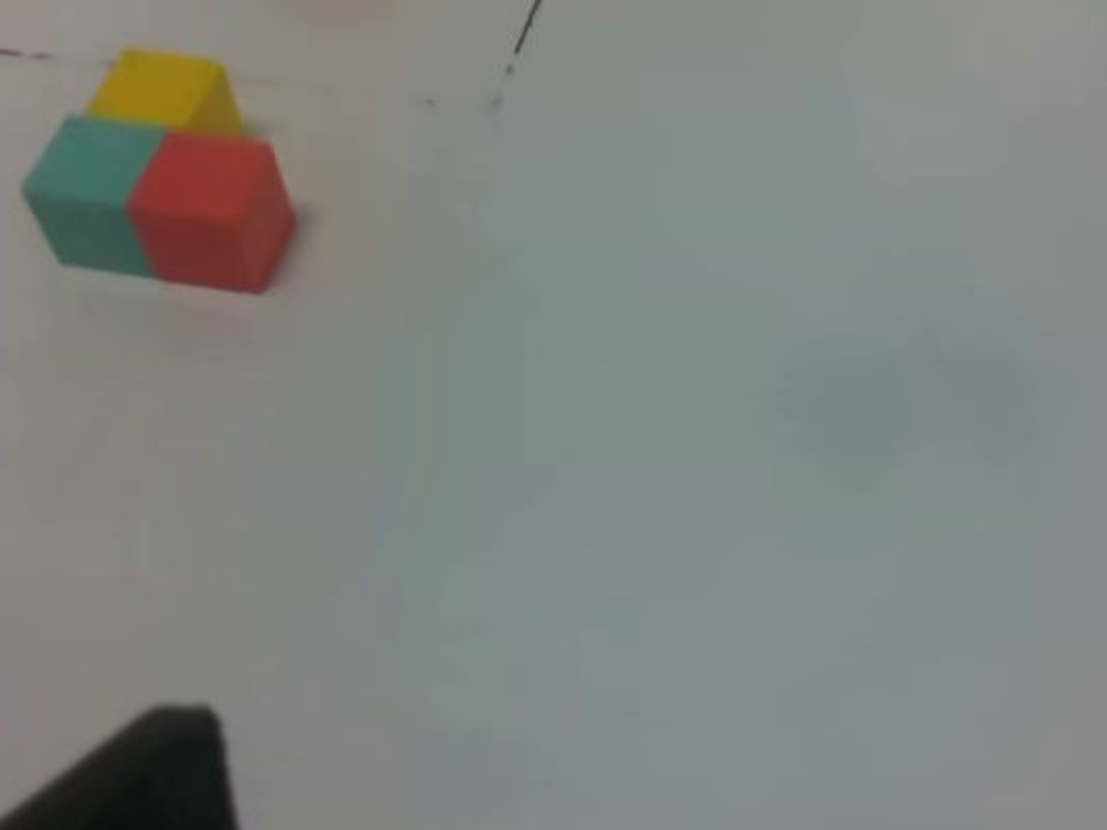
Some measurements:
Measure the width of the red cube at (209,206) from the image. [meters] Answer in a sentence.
The red cube at (209,206) is roughly 0.058 meters across.

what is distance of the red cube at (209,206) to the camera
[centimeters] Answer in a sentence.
The range from the camera to the red cube at (209,206) is 42.4 centimeters.

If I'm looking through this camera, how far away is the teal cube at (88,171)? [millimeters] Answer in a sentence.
From where the picture was taken, the teal cube at (88,171) is about 432 millimeters away.

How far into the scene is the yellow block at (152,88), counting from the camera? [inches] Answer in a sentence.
In camera coordinates, the yellow block at (152,88) has a depth of 18.2 inches.

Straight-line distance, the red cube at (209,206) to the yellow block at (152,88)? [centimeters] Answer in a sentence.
The distance separating the red cube at (209,206) and the yellow block at (152,88) is roughly 7.2 centimeters.

